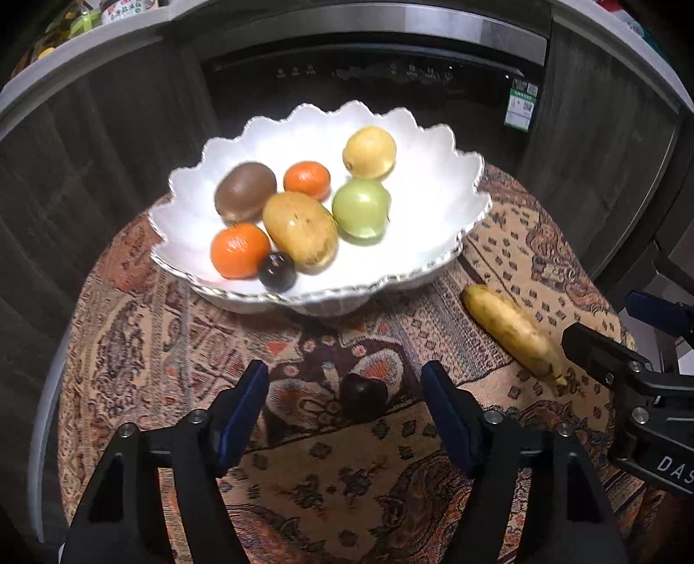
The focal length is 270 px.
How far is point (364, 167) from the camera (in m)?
0.24
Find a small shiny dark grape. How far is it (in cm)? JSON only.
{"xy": [276, 271], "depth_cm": 17.6}
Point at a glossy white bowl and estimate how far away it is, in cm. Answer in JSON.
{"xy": [432, 183], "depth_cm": 22.7}
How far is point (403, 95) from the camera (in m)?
0.32
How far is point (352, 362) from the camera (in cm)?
16.9
